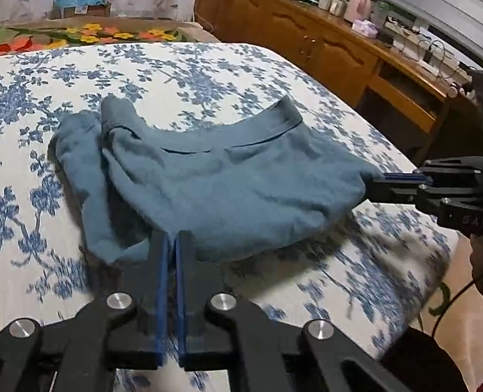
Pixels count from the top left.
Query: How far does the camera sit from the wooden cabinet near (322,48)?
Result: That's 140.3 centimeters.
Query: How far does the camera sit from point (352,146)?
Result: That's 37.2 centimeters.
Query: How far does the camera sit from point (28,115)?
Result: That's 23.3 centimeters.
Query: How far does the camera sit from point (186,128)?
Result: That's 29.2 centimeters.
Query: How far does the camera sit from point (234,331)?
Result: That's 7.3 centimeters.
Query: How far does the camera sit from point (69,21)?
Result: That's 105.3 centimeters.
